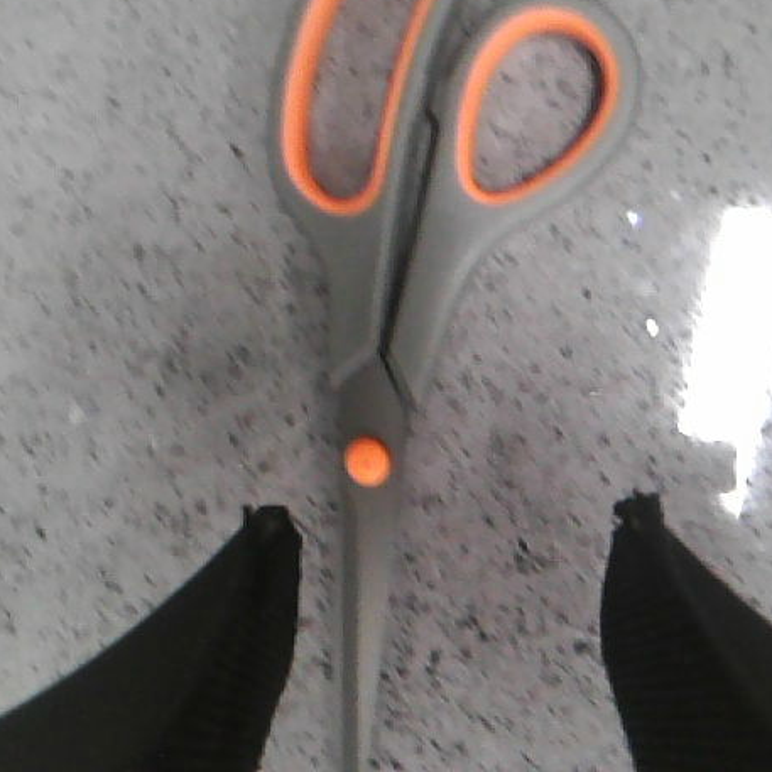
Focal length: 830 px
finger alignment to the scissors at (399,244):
1.1 centimeters to the left and 2.4 centimeters up.
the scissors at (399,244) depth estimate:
19.0 centimeters.
